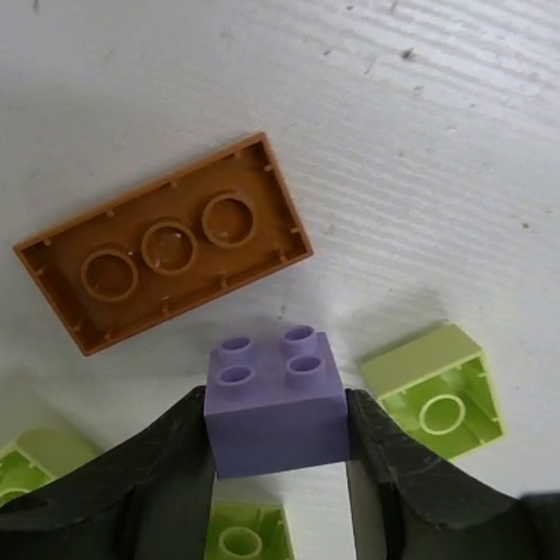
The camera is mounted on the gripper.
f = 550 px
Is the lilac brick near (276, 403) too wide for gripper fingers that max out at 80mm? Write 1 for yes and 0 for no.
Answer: 0
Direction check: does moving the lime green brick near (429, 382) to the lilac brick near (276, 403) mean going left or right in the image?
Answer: left
